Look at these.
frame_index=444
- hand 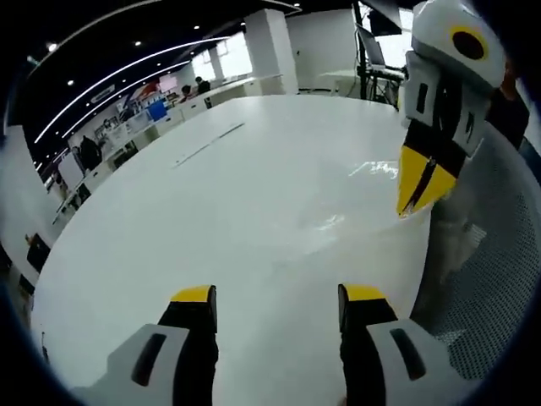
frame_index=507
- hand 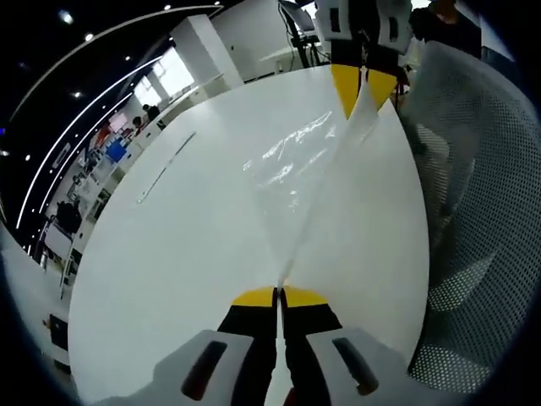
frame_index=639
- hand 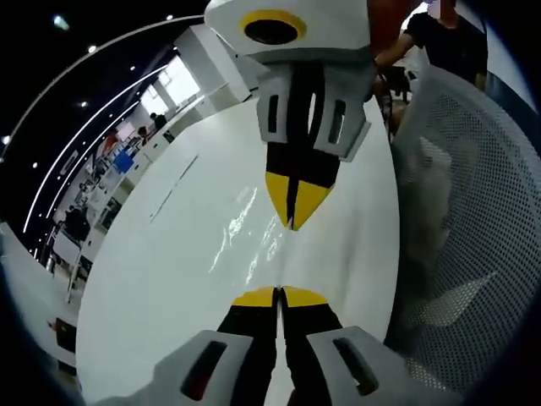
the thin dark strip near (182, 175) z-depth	548 millimetres.
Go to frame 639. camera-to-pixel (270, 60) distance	90 millimetres.
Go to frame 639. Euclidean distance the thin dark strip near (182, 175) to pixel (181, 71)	5159 millimetres.
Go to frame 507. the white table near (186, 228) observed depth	258 millimetres.
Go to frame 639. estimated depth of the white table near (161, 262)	316 millimetres.
